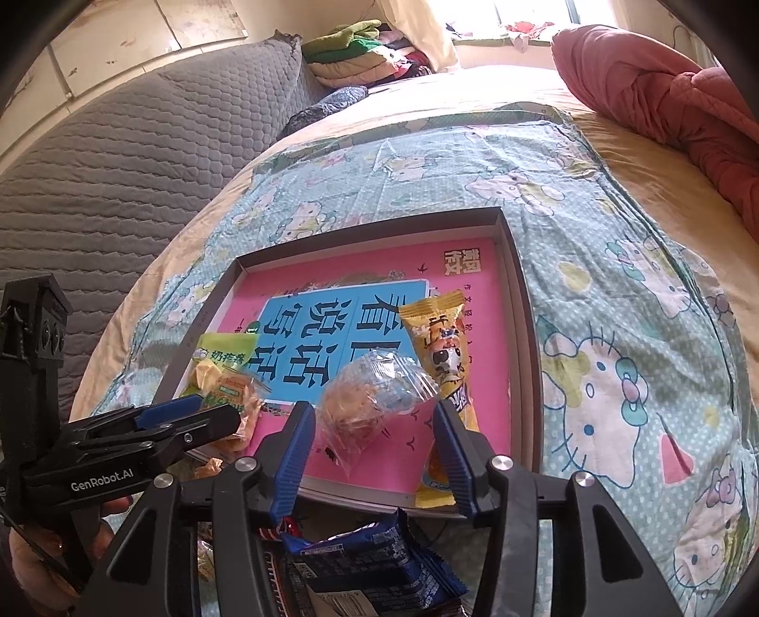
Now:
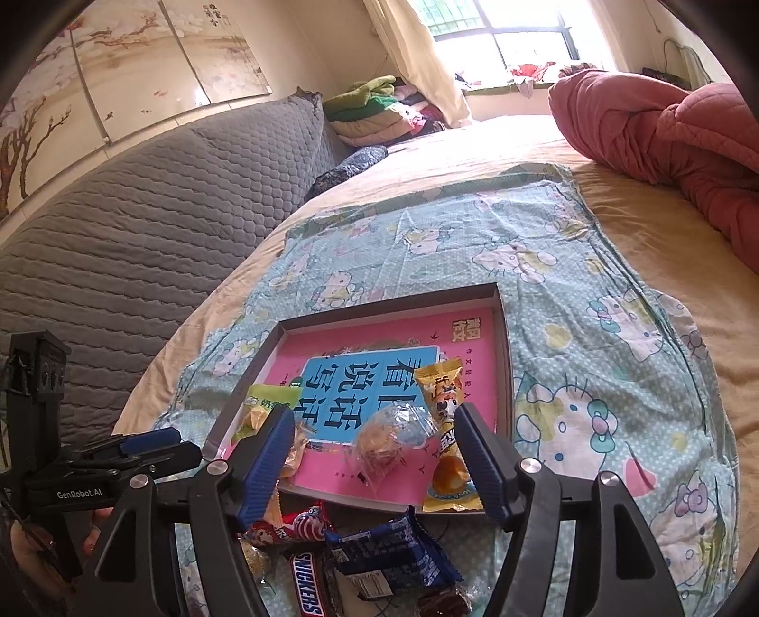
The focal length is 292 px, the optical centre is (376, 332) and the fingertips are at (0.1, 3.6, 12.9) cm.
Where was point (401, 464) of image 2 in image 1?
[383, 436]
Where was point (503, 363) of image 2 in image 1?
[513, 303]
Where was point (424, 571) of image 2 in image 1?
[421, 592]
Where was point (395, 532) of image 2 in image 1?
[378, 548]
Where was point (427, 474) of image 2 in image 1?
[419, 452]
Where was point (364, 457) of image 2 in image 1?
[331, 429]
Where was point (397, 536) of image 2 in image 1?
[382, 552]
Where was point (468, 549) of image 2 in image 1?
[476, 552]
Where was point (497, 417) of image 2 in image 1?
[510, 374]
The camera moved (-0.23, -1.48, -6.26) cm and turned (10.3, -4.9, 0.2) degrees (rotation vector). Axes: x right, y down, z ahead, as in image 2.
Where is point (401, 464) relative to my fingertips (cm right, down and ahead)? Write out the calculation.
In image 1: (383, 436)
Lens distortion: too large to triangulate
Depth ≈ 21.2 cm
Right of the camera ≈ 2.0 cm
Down from the camera ≈ 10.3 cm
Offset = (right, down, depth) - fingertips = (2.0, 10.3, 21.2) - (0.1, 3.6, 12.9) = (1.9, 6.7, 8.3) cm
Would the fingertips close on that exact spot? no
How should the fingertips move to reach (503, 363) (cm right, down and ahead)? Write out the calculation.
In image 1: (513, 303)
Lens distortion: small
Without the rotation = (513, 303) rotated by (-10.3, 4.9, -0.2) degrees = (545, 355)
Parallax in x = 545 - 503 = 42 px
Pixels from centre = 545 - 376 = 169 px
Depth = (focal length × move right - pixels from centre × move ahead) / parallax = (292 × (-0.23) - 169 × (-6.26)) / 42 = (-67.16 - (-1057.94)) / 42 = 990.78 / 42 = 23.6 cm
Right of the camera ≈ 11.0 cm
Down from the camera ≈ 2.7 cm
Offset = (right, down, depth) - fingertips = (11.0, 2.7, 23.6) - (0.1, 3.6, 12.9) = (10.9, -0.9, 10.7) cm
Would the fingertips close on that exact spot? no
